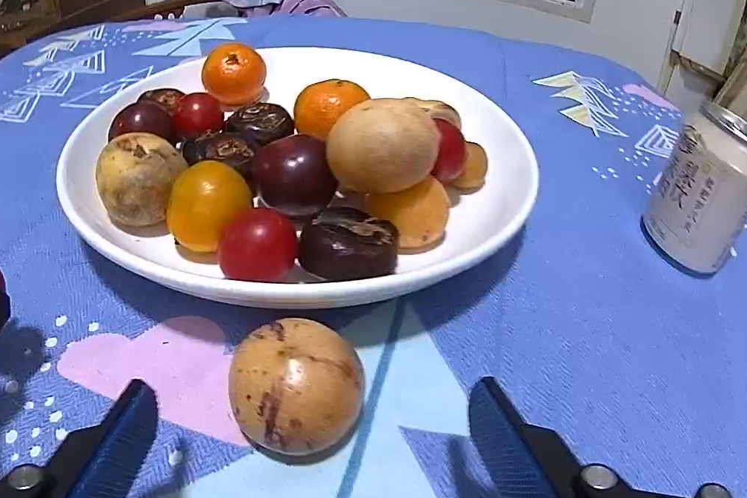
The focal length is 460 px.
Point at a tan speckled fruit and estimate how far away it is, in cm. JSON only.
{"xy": [297, 380], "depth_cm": 12.8}
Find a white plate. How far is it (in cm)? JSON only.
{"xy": [474, 210], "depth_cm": 22.2}
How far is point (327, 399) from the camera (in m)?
0.129
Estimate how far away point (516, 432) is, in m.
0.082
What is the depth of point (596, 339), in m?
0.176
